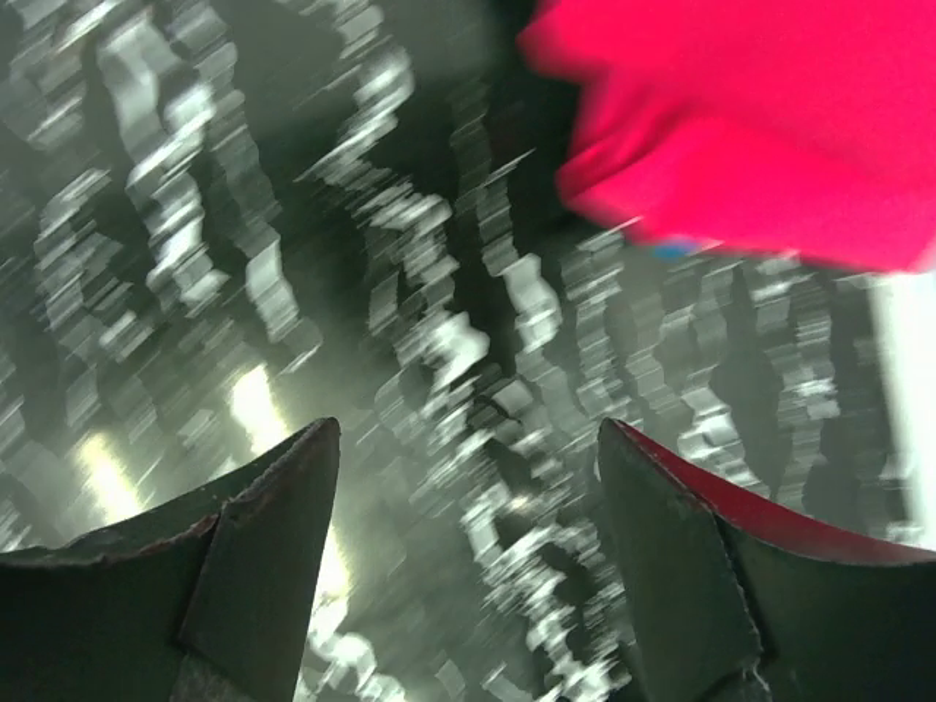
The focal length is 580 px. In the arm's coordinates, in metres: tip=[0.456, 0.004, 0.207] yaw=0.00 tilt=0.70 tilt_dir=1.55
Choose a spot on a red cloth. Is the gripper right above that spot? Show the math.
Red cloth: pixel (755, 127)
Spot straight below the gripper: (465, 335)
Offset right in the picture ≈ 0.122 m
Offset up in the picture ≈ 0.098 m
Picture right, in the arm's axes = (cos(yaw), sin(yaw)) = (cos(0.00), sin(0.00)) = (1.000, 0.000)
Picture up, in the arm's axes = (-sin(yaw), cos(yaw)) = (0.000, 1.000)
Move = offset right · picture right + offset up · picture up = 0.122 · (1.000, 0.000) + 0.098 · (0.000, 1.000) = (0.122, 0.098) m
Goal = tip + move = (0.456, 0.004) + (0.122, 0.098) = (0.578, 0.102) m
Length of the move = √(0.122² + 0.098²) = 0.156 m
Lined up (within 0.02 m)? 0.156 ≥ 0.02, so no
